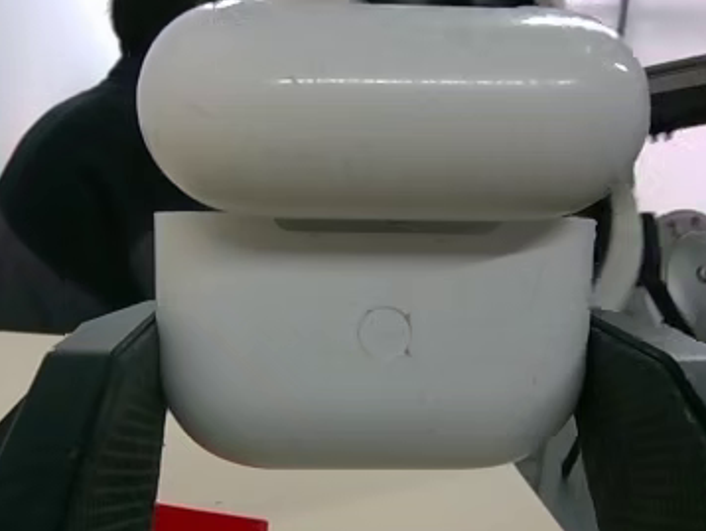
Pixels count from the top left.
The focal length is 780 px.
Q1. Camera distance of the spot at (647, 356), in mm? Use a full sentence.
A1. The spot at (647, 356) is at a depth of 82 mm.

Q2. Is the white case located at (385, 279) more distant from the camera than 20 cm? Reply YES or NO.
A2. NO

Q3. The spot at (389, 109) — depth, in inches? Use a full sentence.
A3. From the lens, the spot at (389, 109) is about 3.0 in away.

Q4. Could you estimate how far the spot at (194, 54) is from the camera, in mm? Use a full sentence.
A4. In this image, the depth of the spot at (194, 54) is roughly 78 mm.

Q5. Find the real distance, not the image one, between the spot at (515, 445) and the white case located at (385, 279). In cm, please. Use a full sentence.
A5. The 3D distance between the spot at (515, 445) and the white case located at (385, 279) comes to 2.4 cm.

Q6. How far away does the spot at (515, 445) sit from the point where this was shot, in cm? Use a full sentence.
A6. The distance from the camera to the spot at (515, 445) is 9.0 cm.

